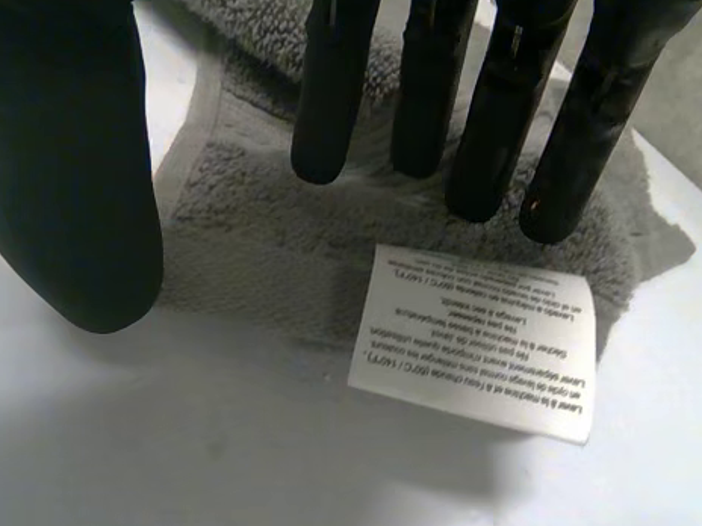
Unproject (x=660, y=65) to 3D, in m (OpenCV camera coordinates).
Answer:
(0.310, -0.198, 0.607)

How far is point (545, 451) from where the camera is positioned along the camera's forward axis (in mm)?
338

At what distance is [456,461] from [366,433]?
5.1 cm

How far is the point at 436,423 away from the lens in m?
0.33

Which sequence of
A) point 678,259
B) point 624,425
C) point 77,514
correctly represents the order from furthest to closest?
point 678,259 → point 624,425 → point 77,514

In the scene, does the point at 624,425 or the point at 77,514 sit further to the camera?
the point at 624,425

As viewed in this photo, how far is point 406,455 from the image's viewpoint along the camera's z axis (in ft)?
1.02

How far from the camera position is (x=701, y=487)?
350 mm

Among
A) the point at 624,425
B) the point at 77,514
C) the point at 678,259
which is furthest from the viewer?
the point at 678,259

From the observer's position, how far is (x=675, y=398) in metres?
0.39

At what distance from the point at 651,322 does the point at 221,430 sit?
0.32 m

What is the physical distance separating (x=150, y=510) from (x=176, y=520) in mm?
12

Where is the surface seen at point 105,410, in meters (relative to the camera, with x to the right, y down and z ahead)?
(-0.119, 0.071, 0.282)

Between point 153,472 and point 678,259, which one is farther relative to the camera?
point 678,259

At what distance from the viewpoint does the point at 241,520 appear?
0.27 meters

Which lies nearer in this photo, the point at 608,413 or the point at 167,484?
the point at 167,484

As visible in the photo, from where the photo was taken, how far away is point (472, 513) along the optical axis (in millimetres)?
301

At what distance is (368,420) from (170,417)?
10.3 centimetres

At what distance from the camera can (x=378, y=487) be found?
0.30m

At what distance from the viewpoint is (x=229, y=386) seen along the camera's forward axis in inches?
12.12

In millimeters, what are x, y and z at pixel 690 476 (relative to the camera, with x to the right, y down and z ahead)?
(204, 129, 354)

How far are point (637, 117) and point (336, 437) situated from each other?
50.1 centimetres

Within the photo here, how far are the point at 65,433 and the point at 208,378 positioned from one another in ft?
0.23
